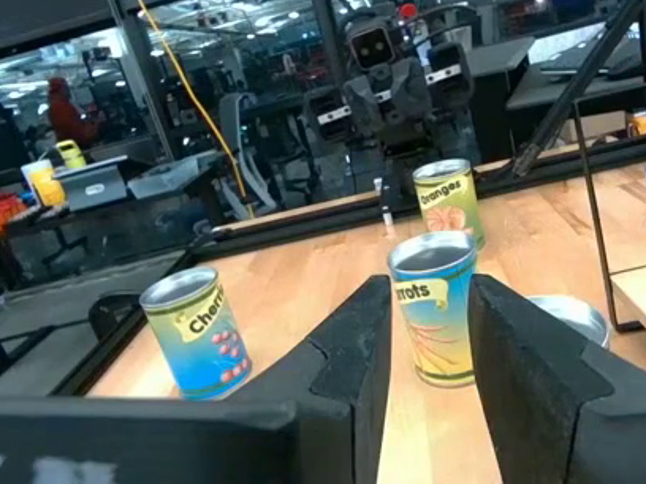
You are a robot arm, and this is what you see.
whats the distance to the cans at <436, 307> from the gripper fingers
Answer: 25.2 centimeters
